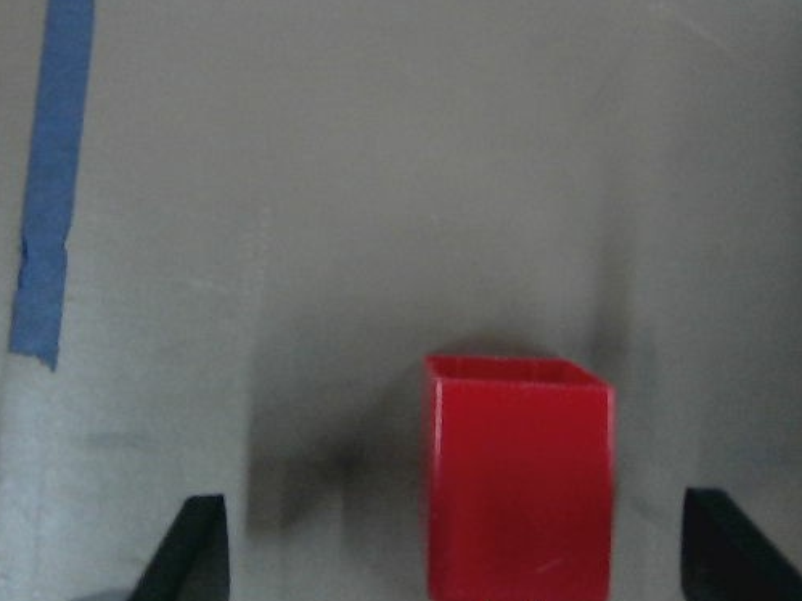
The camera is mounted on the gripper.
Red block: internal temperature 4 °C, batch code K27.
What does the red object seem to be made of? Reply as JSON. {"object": "red block", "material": "plastic"}
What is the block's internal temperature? The block's internal temperature is 4 °C.
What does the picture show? A dim close-up of a red rectangular block on a grey surface, with dark gripper tips on either side and a strip of blue tape at the upper left.
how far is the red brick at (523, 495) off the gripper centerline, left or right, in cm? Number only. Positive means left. -1.0
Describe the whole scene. A glossy red block sits on a dull grey surface, in the lower part of the view between two dark gripper fingers. A strip of blue tape runs down the upper left. The lighting is dim, with soft shadows around the block.
